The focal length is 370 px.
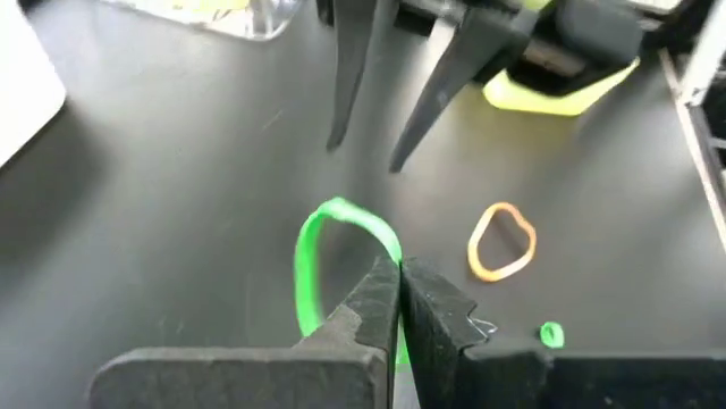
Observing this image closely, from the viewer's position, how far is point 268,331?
0.779ft

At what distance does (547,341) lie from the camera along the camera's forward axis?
25.3cm

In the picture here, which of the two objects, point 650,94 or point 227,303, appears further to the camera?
point 650,94

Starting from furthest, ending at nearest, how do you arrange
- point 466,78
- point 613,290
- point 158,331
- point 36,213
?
point 613,290 → point 36,213 → point 158,331 → point 466,78

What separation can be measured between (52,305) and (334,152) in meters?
0.221

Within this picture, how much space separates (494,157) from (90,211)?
1.092 feet

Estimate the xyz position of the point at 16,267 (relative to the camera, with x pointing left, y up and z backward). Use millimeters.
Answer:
(228, -38, -237)

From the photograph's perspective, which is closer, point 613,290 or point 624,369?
point 624,369

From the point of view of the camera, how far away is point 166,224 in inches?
10.47

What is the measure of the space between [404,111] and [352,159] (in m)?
0.081

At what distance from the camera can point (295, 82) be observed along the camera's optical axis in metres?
0.360

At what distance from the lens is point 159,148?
300 millimetres

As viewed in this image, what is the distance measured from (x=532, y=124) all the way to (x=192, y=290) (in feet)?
1.129

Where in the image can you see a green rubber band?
(323, 256)

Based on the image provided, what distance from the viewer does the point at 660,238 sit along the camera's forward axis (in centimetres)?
32.0

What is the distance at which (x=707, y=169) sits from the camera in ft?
1.229

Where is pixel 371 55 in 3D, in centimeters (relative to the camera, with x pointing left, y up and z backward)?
(-0.6, 16.6, -39.7)

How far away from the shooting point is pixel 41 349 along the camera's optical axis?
0.215 m
